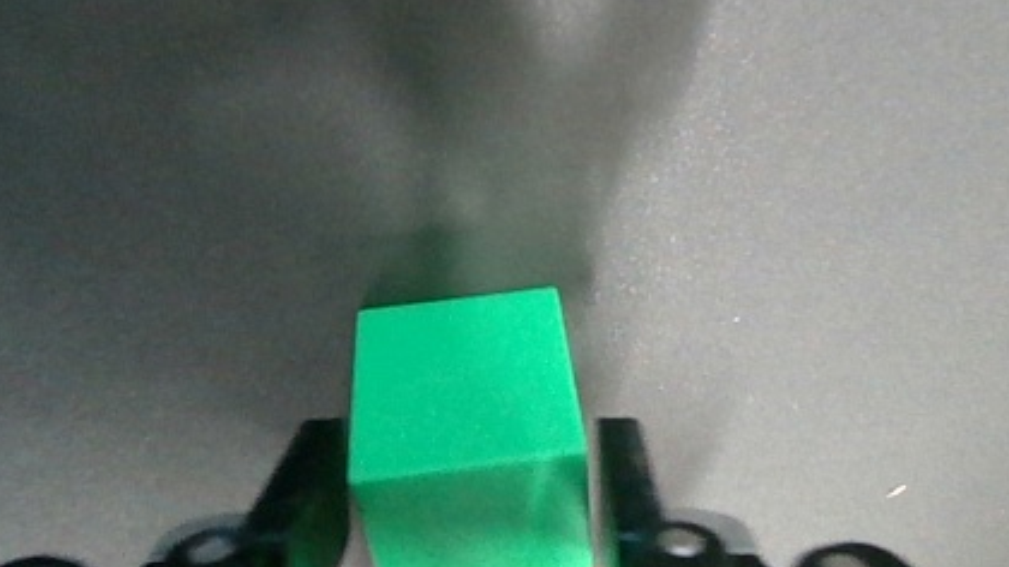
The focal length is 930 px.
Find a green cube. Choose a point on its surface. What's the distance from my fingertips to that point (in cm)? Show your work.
Where the fingertips would meet: pixel (472, 511), depth ≈ 16.4 cm
Green cube: pixel (467, 460), depth ≈ 13.1 cm
Ahead = object depth - fingertip depth = 13.1 - 16.4 = -3.3 cm
Right of the fingertips ≈ 0.1 cm
Down from the fingertips ≈ -2.0 cm
Distance = sqrt(ahead^2 + right^2 + down^2) = sqrt((-3.3)^2 + 0.1^2 + (-2.0)^2) = 3.9 cm
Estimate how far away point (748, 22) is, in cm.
13.2
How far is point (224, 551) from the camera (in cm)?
11.6
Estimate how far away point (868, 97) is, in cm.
14.3
